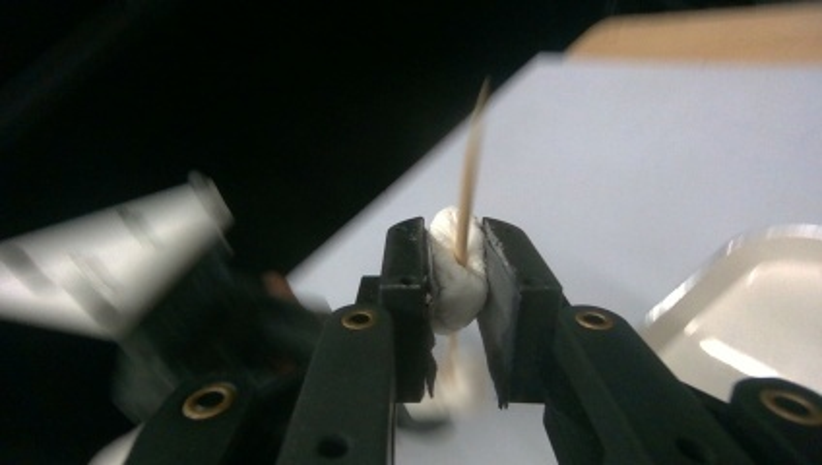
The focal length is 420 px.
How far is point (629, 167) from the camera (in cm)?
30.5
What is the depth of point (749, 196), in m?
0.241
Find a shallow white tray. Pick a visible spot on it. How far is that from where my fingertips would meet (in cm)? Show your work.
Where the fingertips would meet: at (443, 264), depth ≈ 11.2 cm
Shallow white tray: at (747, 320), depth ≈ 19.8 cm
Ahead = object depth - fingertip depth = 19.8 - 11.2 = 8.6 cm
Right of the fingertips ≈ 15.2 cm
Down from the fingertips ≈ 3.3 cm
Straight-line distance = √(ahead² + right² + down²) = √(8.6² + 15.2² + 3.3²) = 17.8 cm
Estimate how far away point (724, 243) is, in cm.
23.1
